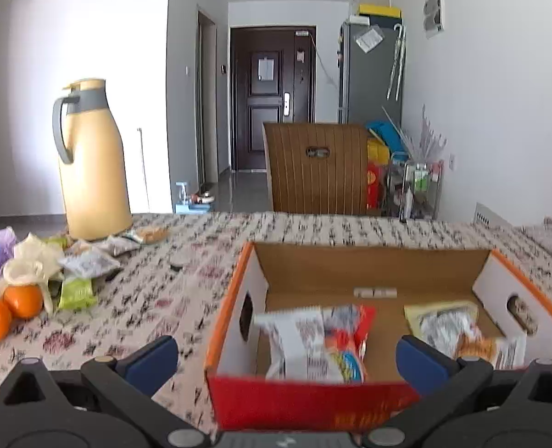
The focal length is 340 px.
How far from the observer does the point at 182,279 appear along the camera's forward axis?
0.462 meters

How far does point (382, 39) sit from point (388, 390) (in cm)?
313.2

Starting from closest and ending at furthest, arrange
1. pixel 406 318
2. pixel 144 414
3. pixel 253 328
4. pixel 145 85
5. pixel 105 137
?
pixel 144 414, pixel 253 328, pixel 406 318, pixel 105 137, pixel 145 85

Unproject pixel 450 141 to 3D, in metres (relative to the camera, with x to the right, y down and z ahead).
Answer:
(1.027, -0.513, 1.812)

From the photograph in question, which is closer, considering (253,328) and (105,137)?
(253,328)

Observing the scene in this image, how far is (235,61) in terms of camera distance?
438.3 cm

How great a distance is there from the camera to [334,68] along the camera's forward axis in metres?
4.275

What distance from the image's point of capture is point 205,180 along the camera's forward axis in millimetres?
3907

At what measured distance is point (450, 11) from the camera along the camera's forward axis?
160.0cm

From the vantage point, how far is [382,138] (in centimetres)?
261.8

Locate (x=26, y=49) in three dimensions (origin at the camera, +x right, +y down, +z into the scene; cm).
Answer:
(-241.0, -175.4, 234.6)

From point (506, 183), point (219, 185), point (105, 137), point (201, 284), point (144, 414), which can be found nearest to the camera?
point (144, 414)

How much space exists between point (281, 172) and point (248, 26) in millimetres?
3939

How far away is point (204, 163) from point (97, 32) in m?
1.944

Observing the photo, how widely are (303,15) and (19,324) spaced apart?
15.730 feet

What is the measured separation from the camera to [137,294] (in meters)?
0.423

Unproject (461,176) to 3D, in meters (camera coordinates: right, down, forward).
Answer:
(1.009, -0.279, 1.671)

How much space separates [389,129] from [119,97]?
2.211 metres

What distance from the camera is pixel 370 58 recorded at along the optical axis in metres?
2.720

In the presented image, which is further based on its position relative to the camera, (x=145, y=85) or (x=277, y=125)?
(x=145, y=85)

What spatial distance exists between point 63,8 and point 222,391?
351.4 cm

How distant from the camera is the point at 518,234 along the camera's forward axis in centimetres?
64.4

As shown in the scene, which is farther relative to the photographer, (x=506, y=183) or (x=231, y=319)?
(x=506, y=183)
